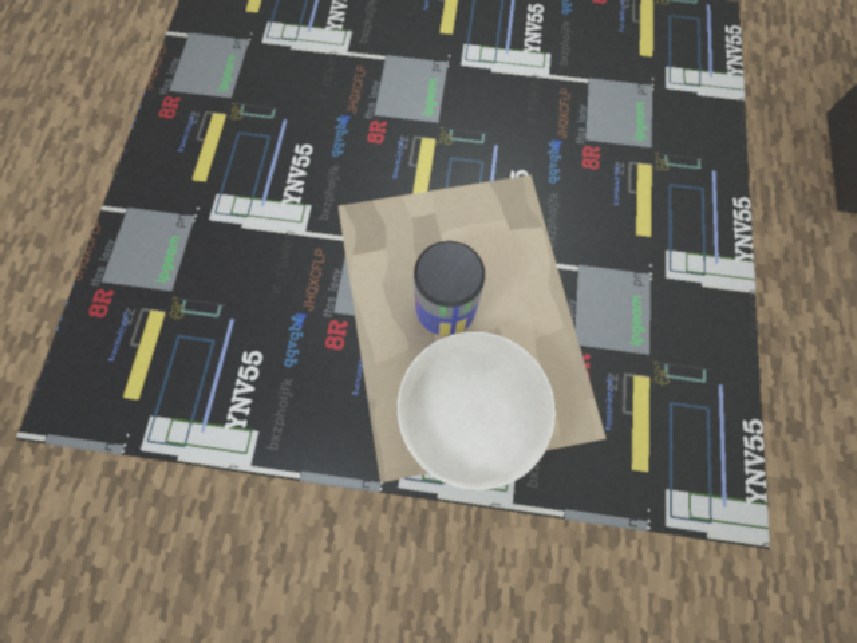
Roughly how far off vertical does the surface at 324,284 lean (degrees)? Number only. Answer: 90
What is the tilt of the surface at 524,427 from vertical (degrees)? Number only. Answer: 90
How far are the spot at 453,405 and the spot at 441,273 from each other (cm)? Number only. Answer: 16
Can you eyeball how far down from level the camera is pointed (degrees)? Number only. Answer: 72
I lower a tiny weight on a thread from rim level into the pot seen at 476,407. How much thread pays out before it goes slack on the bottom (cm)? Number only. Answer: 6
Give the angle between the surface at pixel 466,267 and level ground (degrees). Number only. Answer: 0
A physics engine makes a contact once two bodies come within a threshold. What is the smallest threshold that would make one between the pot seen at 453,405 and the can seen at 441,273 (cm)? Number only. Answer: 2
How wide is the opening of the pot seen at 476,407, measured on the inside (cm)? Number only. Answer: 16
